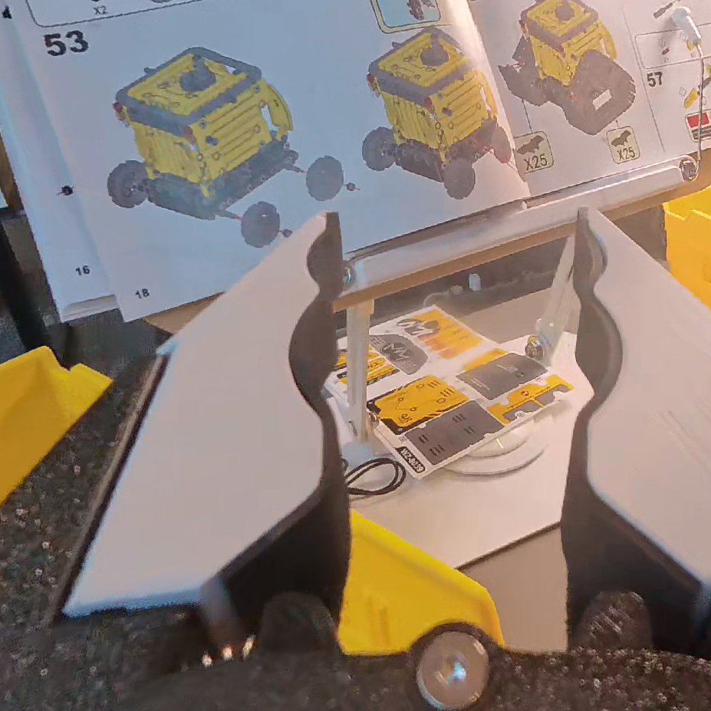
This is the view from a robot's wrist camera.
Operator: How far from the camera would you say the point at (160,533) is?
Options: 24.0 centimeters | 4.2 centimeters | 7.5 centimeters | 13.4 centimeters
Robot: 7.5 centimeters
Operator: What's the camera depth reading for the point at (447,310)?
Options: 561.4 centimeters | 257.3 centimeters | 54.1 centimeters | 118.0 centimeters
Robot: 54.1 centimeters
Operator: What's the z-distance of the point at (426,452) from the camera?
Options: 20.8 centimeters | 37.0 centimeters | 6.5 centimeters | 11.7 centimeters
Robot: 37.0 centimeters
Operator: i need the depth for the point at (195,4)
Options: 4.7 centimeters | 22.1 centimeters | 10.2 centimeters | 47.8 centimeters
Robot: 22.1 centimeters
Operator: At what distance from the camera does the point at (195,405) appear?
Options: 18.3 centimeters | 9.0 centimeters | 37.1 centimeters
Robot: 9.0 centimeters
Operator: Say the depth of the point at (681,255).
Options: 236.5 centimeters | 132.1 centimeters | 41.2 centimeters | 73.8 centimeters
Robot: 41.2 centimeters
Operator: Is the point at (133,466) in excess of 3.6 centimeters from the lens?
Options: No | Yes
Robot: Yes
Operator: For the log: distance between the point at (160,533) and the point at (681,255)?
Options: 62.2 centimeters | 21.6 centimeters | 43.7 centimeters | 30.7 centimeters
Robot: 43.7 centimeters
